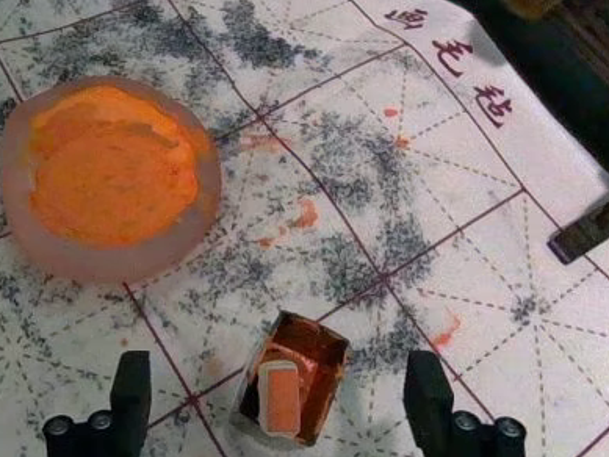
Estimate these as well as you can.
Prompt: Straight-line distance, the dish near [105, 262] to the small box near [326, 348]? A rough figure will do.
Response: about 0.09 m

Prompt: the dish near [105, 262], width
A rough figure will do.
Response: about 0.09 m

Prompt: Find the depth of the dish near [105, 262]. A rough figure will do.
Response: about 0.25 m

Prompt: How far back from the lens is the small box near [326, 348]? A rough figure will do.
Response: about 0.21 m

